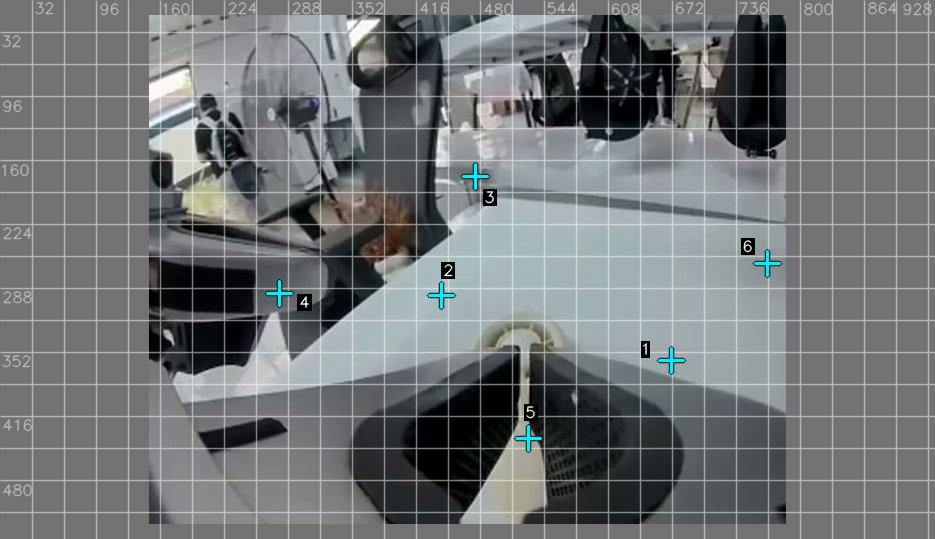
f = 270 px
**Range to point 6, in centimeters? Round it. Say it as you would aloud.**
Nineteen centimetres.

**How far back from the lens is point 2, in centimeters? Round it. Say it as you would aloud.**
Thirty-three centimetres.

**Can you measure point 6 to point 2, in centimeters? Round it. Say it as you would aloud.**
Thirty-nine centimetres.

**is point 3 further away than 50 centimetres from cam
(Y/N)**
Y.

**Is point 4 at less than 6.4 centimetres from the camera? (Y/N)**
N.

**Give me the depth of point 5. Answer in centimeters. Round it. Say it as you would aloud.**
Eighteen centimetres.

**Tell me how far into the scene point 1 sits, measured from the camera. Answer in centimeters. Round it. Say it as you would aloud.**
Eighteen centimetres.

